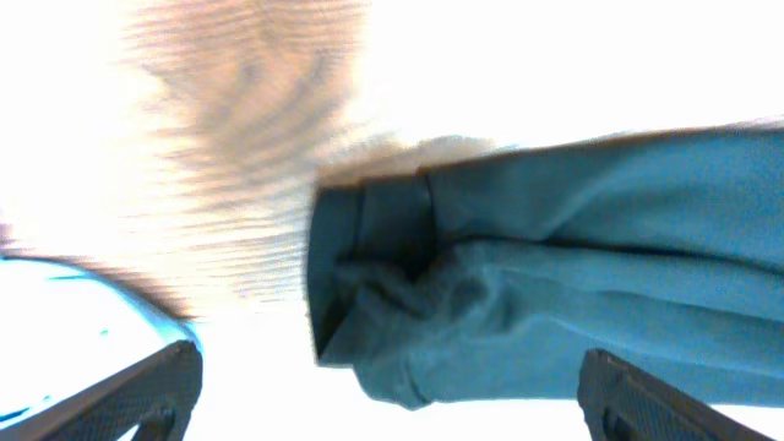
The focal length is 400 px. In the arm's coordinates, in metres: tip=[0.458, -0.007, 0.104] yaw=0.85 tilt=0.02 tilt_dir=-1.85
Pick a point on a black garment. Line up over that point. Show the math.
Black garment: at (496, 263)
Where the gripper would land: (396, 195)
Error right in the image ~ 0.048 m
Error up in the image ~ -0.030 m
Image right, in the arm's axes = (cos(yaw), sin(yaw)) = (cos(0.85), sin(0.85)) = (0.660, 0.751)
Image up, in the arm's axes = (-sin(yaw), cos(yaw)) = (-0.751, 0.660)
Move = error right * image right + error up * image up = 0.048 * (0.660, 0.751) + (-0.030) * (-0.751, 0.660) = (0.054, 0.016) m
Goal = tip + move = (0.458, -0.007) + (0.054, 0.016) = (0.512, 0.009) m
Distance to move = sqrt(0.054**2 + 0.016**2) = 0.056 m
Already lined up (within 0.02 m)? 0.056 >= 0.02, so no
